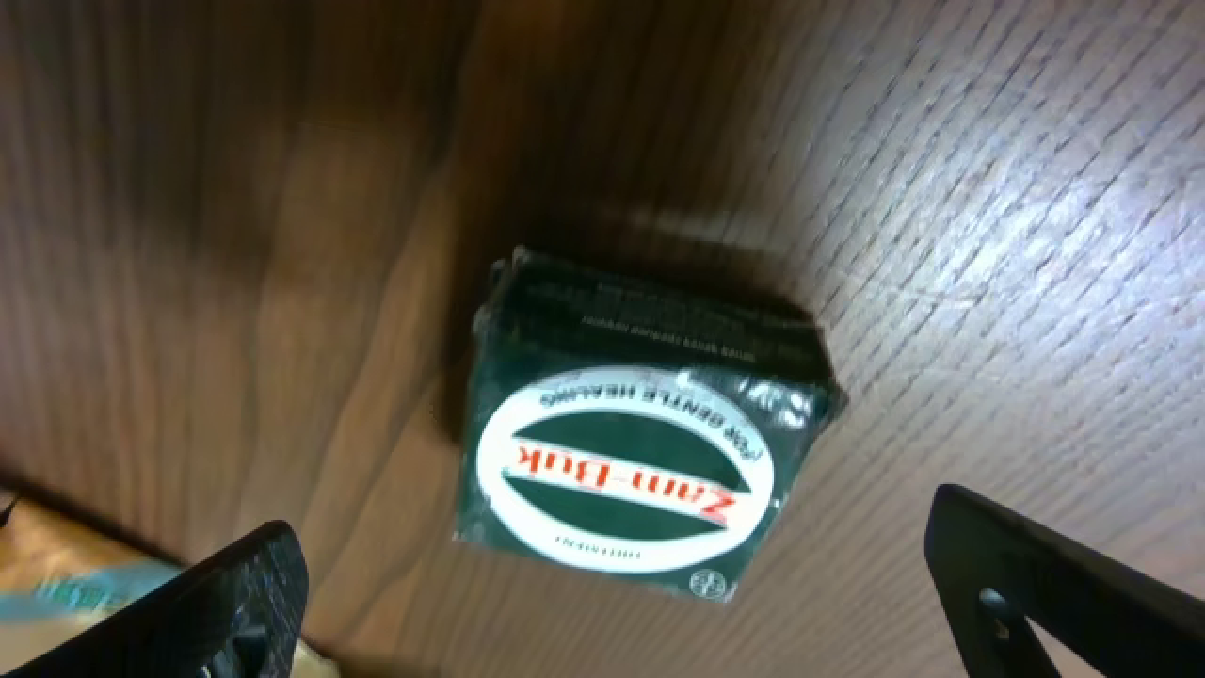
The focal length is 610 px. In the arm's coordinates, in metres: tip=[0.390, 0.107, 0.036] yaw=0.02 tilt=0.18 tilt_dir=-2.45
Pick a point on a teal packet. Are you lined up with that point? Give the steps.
Teal packet: at (654, 392)
Where the gripper would land: (613, 463)
Gap right in the image ≈ 0.007 m
Gap up in the image ≈ 0.017 m
Image right, in the arm's axes = (cos(yaw), sin(yaw)) = (cos(0.02), sin(0.02)) = (1.000, 0.020)
Image up, in the arm's axes = (-sin(yaw), cos(yaw)) = (-0.020, 1.000)
Move = gap right × image right + gap up × image up = 0.007 × (1.000, 0.020) + 0.017 × (-0.020, 1.000) = (0.007, 0.017) m
Goal = tip + move = (0.390, 0.107) + (0.007, 0.017) = (0.397, 0.124) m
Length of the move = √(0.007² + 0.017²) = 0.018 m
Lined up (within 0.02 m)? 0.018 < 0.02, so yes
